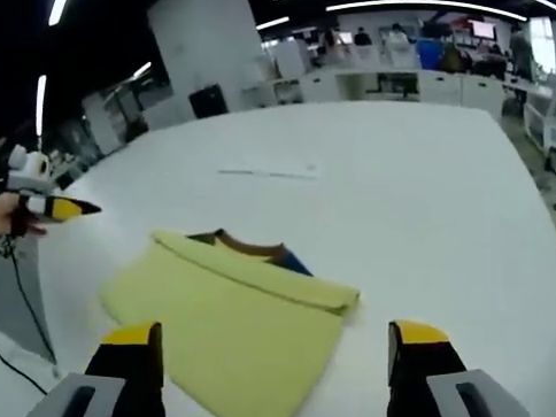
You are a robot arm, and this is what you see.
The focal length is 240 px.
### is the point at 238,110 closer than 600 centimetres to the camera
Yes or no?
yes

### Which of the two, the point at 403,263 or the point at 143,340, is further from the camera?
the point at 403,263

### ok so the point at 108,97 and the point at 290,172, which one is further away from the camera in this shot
the point at 108,97

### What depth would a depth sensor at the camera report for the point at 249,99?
293.2 centimetres

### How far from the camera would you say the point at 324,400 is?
15.9 centimetres

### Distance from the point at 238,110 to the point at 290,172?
276.5 centimetres

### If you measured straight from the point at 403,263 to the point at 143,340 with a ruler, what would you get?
26.9 centimetres

